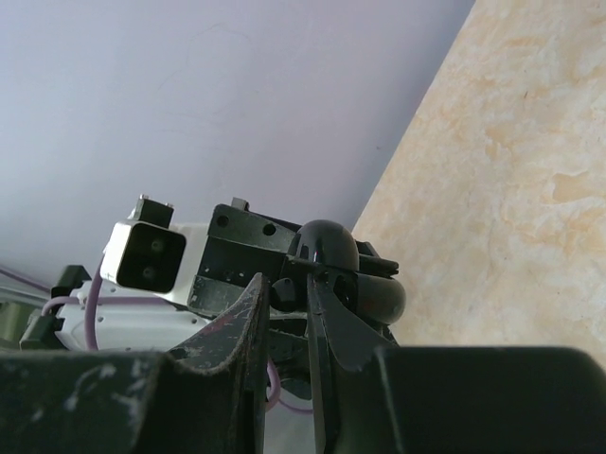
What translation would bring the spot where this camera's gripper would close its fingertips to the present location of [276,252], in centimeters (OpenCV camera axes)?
(-1.3, -0.6, 8.2)

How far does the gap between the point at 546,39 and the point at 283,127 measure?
0.392 metres

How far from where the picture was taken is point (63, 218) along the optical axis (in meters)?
0.653

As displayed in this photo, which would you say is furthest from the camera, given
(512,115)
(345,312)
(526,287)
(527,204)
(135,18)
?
(135,18)

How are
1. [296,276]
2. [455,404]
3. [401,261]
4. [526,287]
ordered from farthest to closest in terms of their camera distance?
[401,261], [526,287], [296,276], [455,404]

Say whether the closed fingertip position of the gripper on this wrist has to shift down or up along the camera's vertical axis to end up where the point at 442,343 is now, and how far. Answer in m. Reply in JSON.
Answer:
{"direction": "down", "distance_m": 0.101}

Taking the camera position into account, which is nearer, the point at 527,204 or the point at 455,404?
the point at 455,404

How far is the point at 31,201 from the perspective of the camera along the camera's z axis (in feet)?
2.069

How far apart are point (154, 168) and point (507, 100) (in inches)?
21.28

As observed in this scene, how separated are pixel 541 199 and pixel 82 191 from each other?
674mm

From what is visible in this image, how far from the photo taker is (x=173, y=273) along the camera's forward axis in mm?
240

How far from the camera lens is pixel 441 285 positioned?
0.421m

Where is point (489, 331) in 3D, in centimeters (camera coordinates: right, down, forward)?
(17.4, 9.5, 34.5)

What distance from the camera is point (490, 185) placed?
1.322ft

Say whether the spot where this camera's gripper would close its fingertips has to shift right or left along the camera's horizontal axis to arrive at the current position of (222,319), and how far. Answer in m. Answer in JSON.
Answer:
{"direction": "left", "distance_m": 0.017}

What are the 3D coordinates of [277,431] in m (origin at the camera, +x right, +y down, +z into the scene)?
(-0.045, 0.364, 0.665)

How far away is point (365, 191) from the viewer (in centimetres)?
73.0

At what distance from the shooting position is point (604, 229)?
28.2cm

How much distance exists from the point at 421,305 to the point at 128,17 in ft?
1.893

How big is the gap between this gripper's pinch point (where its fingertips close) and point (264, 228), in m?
0.076

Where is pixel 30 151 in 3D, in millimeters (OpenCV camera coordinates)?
(-443, -128, 597)

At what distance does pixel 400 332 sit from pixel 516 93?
0.310 meters

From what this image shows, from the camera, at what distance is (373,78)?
0.642 meters

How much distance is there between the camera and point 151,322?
14.06 inches

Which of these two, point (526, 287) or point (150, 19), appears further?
point (150, 19)

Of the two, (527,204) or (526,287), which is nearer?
(526,287)

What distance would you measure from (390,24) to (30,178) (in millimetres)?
653
